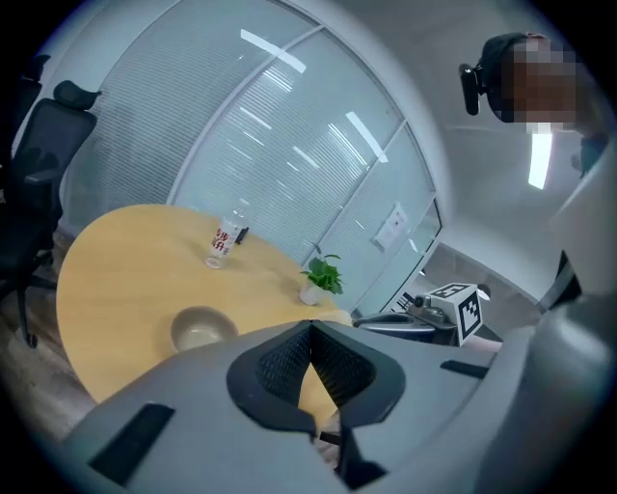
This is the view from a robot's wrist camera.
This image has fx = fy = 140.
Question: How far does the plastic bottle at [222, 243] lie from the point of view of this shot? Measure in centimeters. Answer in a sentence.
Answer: The distance from the camera to the plastic bottle at [222, 243] comes out to 38.4 cm.

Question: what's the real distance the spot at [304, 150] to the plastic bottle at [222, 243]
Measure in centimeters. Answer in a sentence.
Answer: A straight line from the spot at [304, 150] to the plastic bottle at [222, 243] would be 83.4 cm long.

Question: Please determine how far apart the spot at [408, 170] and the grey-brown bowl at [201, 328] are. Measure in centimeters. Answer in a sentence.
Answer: The 3D distance between the spot at [408, 170] and the grey-brown bowl at [201, 328] comes to 182.6 cm.

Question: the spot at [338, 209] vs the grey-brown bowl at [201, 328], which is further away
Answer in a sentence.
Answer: Between the spot at [338, 209] and the grey-brown bowl at [201, 328], the object deeper in the scene is the spot at [338, 209].

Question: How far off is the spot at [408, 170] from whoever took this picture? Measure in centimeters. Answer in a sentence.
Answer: The range from the camera to the spot at [408, 170] is 120.0 cm.

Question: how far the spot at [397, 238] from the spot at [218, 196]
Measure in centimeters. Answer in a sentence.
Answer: From the spot at [397, 238] to the spot at [218, 196] it is 175.9 cm.

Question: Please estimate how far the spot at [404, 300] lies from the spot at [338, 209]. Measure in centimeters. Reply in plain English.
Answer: Straight-line distance, the spot at [404, 300] to the spot at [338, 209]: 210.1 cm.

